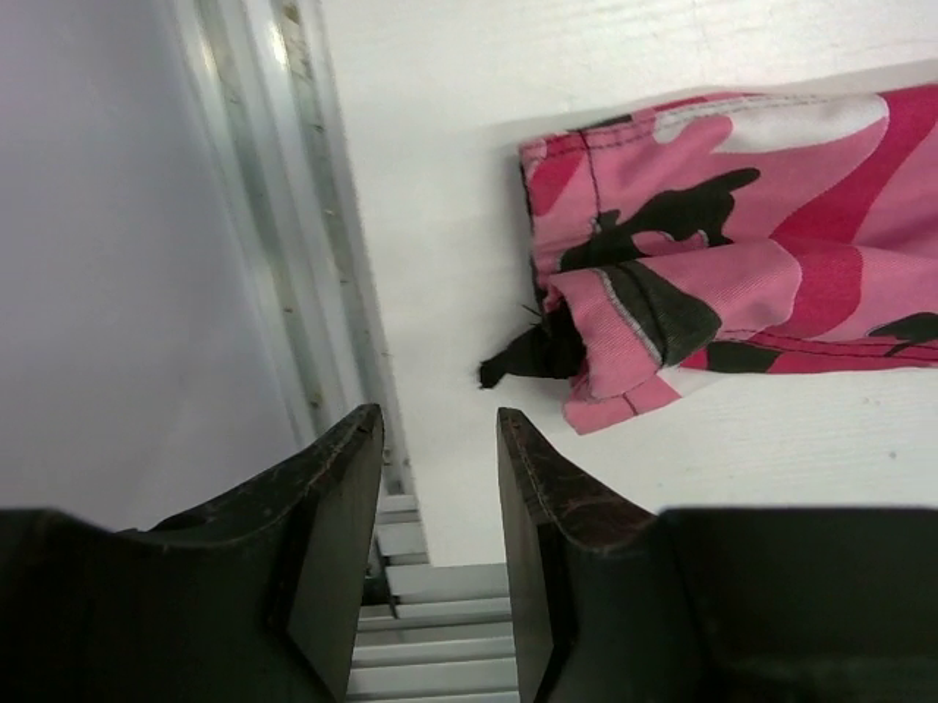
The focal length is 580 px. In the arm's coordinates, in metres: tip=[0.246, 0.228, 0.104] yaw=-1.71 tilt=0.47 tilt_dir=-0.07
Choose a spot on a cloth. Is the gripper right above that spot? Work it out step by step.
Cloth: at (727, 233)
Spot straight below the gripper: (455, 309)
Error right in the picture ≈ 0.096 m
Error up in the picture ≈ 0.034 m
Picture right, in the arm's axes = (cos(yaw), sin(yaw)) = (cos(-1.71), sin(-1.71)) = (-0.139, -0.990)
Picture up, in the arm's axes = (-sin(yaw), cos(yaw)) = (0.990, -0.139)
Move = error right × picture right + error up × picture up = 0.096 × (-0.139, -0.990) + 0.034 × (0.990, -0.139) = (0.020, -0.100) m
Goal = tip + move = (0.246, 0.228) + (0.020, -0.100) = (0.266, 0.128) m
Distance to move = √(0.020² + (-0.100)²) = 0.102 m
Lined up (within 0.02 m)? 0.102 ≥ 0.02, so no
